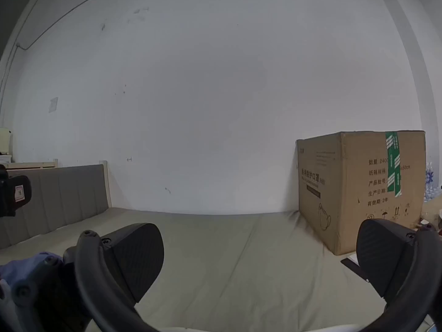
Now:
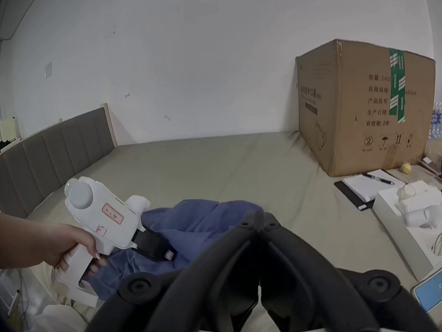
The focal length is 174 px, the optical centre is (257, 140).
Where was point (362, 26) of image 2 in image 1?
[355, 105]
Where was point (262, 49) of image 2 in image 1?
[265, 132]
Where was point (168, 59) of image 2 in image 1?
[174, 132]
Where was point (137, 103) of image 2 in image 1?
[138, 169]
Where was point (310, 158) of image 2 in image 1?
[314, 239]
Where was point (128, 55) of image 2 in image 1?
[134, 119]
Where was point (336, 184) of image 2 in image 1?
[342, 261]
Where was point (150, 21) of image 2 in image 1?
[161, 90]
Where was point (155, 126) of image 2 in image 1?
[154, 196]
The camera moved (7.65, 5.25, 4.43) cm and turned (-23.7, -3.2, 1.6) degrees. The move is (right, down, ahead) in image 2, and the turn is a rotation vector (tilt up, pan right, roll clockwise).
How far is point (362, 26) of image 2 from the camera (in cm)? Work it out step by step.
Match in image 1: (355, 105)
Lens distortion: too large to triangulate
Estimated depth ≈ 91.8 cm
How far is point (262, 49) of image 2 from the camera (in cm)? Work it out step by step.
Match in image 1: (265, 132)
Lens distortion: too large to triangulate
Estimated depth ≈ 100.5 cm
